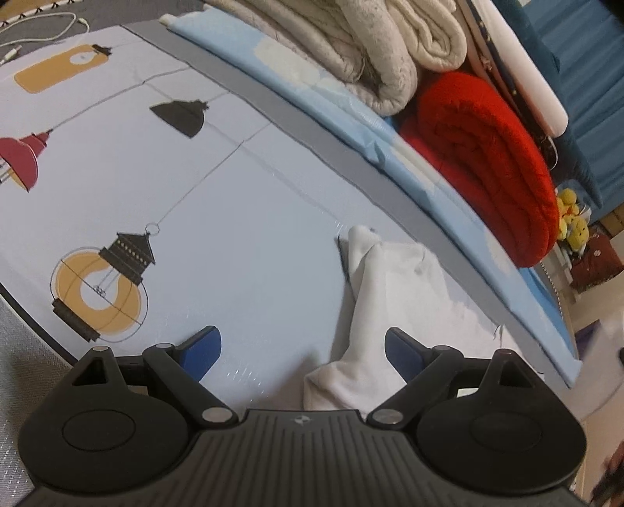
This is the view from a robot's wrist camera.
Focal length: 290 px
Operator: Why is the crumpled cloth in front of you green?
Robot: The crumpled cloth in front of me is white, not green.
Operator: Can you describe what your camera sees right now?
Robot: I see a pale surface printed with hanging lamps, with a crumpled white cloth lying on it just beyond my gripper. Behind it are a light blue strip of fabric and a pile of folded or rolled bedding, including a bright red roll. A blue curtain and some small yellow toys are visible in the background.
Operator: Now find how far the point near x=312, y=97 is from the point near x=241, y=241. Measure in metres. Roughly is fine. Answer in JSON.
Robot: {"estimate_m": 0.30}
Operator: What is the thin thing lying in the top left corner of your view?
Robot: It is a white cable.
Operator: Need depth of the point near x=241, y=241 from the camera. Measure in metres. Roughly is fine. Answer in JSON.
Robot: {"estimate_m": 0.21}
